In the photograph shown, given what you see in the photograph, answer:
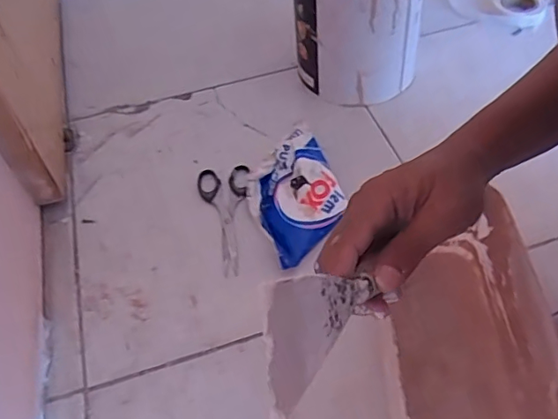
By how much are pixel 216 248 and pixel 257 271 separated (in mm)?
59

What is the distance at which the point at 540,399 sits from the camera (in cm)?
40.9

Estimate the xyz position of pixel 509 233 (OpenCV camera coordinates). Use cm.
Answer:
(19.9, 2.1, 45.5)

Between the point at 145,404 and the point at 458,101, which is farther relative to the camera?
the point at 458,101

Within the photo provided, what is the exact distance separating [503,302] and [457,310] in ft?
0.159

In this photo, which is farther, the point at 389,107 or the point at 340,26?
the point at 389,107

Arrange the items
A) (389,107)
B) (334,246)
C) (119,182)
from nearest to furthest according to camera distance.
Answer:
1. (334,246)
2. (119,182)
3. (389,107)

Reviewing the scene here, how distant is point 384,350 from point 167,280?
0.241 metres

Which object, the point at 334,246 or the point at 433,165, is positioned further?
the point at 433,165

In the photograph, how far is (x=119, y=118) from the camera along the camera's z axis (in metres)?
0.753

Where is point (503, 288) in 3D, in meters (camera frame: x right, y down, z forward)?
(0.205, 0.072, 0.480)

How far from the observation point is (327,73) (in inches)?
27.91

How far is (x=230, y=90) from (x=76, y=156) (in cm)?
23.3

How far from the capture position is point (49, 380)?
0.516 metres

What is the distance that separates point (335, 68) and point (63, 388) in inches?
19.12

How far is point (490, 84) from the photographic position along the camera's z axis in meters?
0.790

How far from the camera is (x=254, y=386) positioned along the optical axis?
0.498 metres

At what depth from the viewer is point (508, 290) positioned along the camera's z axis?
0.471 meters

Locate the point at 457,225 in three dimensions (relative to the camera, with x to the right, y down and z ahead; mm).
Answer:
(111, 10, 328)

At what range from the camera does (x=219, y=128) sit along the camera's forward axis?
730 mm

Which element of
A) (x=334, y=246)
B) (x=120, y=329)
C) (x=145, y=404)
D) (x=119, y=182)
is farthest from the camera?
(x=119, y=182)

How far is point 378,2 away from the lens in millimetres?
609

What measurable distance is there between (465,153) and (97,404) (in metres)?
0.393
